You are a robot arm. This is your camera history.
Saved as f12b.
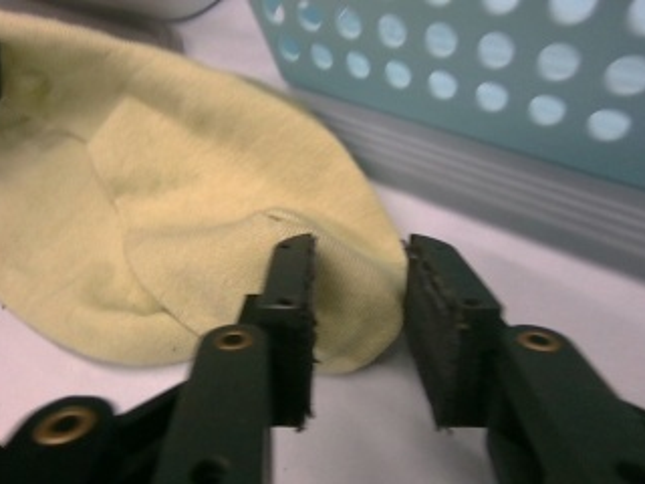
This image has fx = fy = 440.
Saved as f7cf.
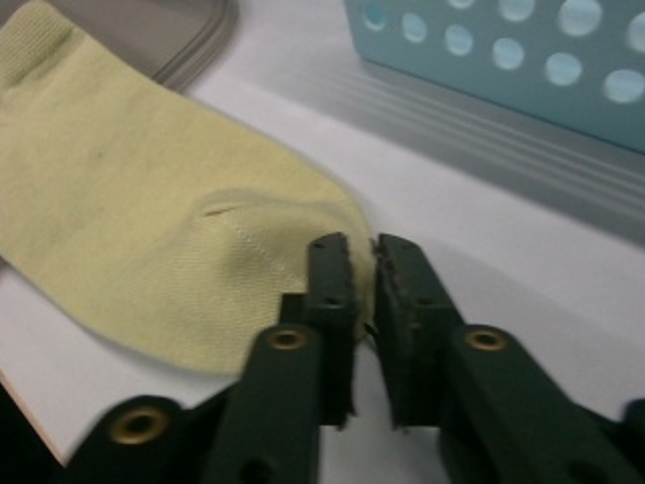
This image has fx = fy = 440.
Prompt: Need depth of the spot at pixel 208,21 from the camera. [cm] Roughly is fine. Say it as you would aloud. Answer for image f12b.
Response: twenty-two centimetres

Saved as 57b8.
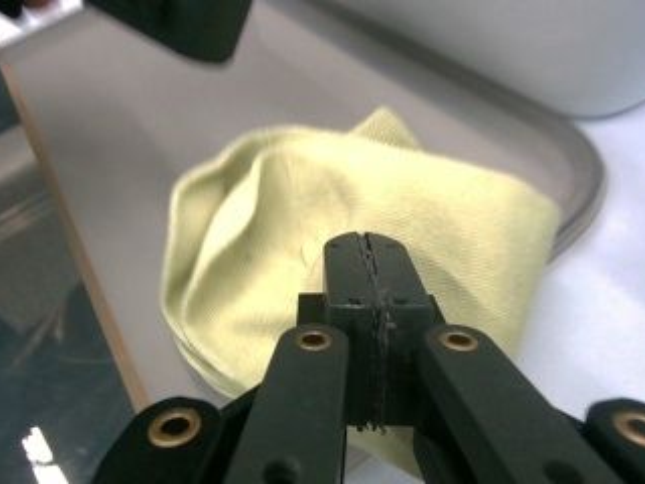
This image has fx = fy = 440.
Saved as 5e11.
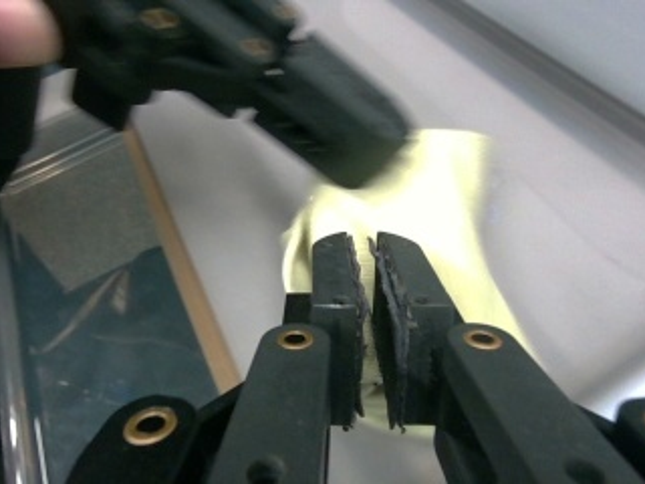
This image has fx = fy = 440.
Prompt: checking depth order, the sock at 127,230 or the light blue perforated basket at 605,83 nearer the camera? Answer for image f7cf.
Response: the light blue perforated basket

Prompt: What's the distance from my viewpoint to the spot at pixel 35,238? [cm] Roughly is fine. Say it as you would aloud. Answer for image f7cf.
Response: fourteen centimetres

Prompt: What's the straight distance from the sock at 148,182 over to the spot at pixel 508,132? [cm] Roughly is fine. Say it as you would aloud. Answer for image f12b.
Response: twelve centimetres

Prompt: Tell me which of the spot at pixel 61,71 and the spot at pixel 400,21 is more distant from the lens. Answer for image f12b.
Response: the spot at pixel 61,71

